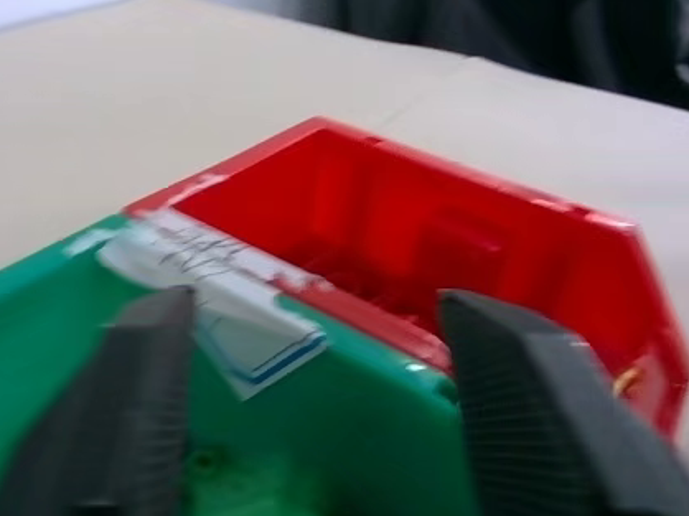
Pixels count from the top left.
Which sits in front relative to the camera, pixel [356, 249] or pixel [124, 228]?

pixel [124, 228]

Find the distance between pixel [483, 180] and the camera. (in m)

0.270 m

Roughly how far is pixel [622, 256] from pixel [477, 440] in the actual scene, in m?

0.178 m

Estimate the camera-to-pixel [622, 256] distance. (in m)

0.243 m

